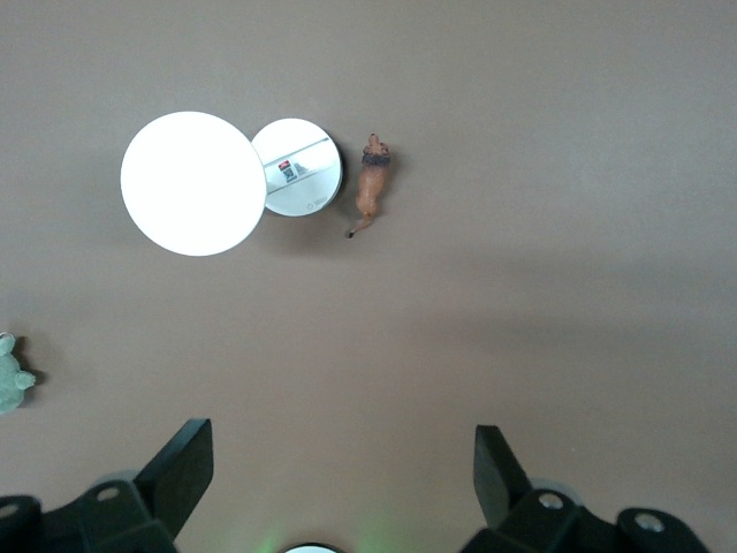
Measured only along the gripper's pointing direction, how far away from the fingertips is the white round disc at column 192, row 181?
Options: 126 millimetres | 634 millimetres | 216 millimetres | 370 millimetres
216 millimetres
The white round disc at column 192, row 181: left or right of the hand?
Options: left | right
left
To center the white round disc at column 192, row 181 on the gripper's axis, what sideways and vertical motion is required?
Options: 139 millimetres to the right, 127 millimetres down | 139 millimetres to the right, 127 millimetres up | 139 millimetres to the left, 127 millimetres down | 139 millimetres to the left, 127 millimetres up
139 millimetres to the left, 127 millimetres up
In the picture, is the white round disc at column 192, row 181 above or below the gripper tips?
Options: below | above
above
